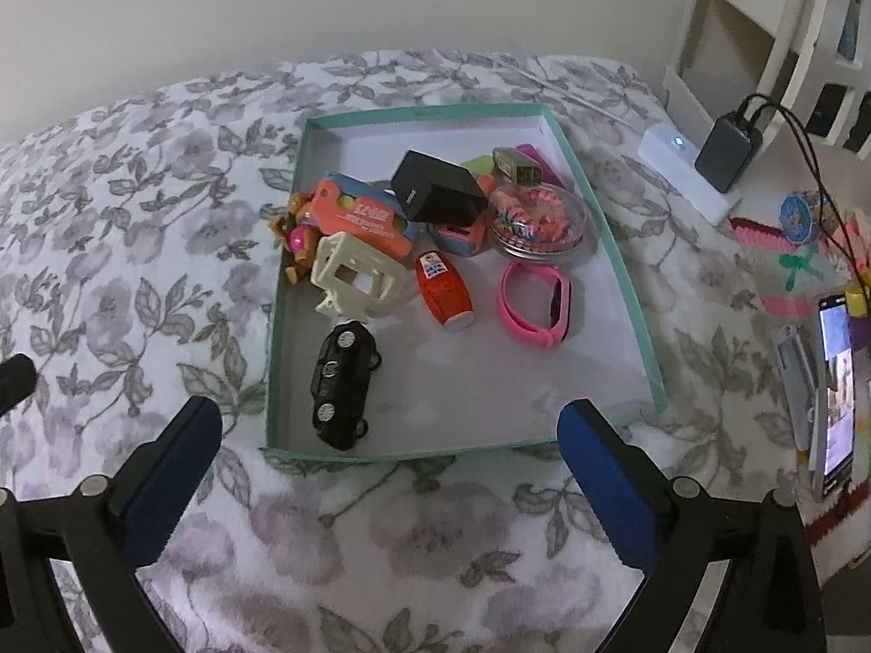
Which direction should a lid resting on the doll be shifted in the image to cover the orange-red bottle seen at (444, 293) instead, right or left?
right
After exchanging the two side halves of this picture, would the left half contain the doll?
no
A box must be placed so both the white power strip and the black toy car are to its left in the image. Which one should it sit just beside, the white power strip or the black toy car?
the white power strip
Suppose wrapping paper unrolled sideways across the frame reached the white power strip first and the black toy car second. Which edge, left or right, did it start at?
right
In pixel coordinates where y counts downward from the top row, which of the white power strip or the black toy car has the larger y value?
the black toy car
If an object sitting exactly at the photo's centre swapped places with the teal-rimmed tray seen at (631, 305), which way would that object move, right or left?
right
